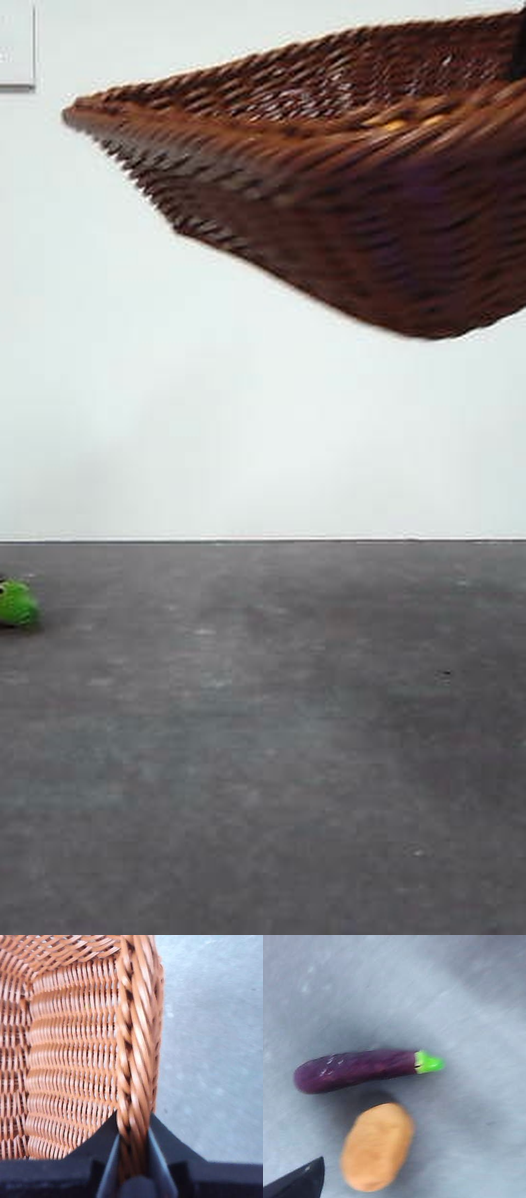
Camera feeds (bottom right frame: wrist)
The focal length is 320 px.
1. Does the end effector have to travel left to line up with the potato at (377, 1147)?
Yes.
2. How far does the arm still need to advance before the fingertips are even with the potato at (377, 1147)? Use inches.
Only counting the approach direction, the potato at (377, 1147) is forward of the fingertip plane by 6.0 in.
